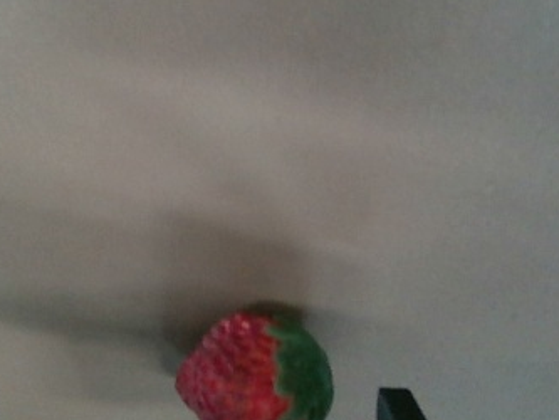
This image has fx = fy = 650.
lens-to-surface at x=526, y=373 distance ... 18 cm
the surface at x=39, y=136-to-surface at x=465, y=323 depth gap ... 3 cm
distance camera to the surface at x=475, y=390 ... 18 cm
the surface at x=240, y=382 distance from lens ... 15 cm
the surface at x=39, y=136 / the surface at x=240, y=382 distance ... 7 cm
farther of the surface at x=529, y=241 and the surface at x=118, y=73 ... the surface at x=529, y=241
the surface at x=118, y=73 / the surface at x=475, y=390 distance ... 13 cm
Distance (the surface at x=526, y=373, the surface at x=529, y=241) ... 4 cm
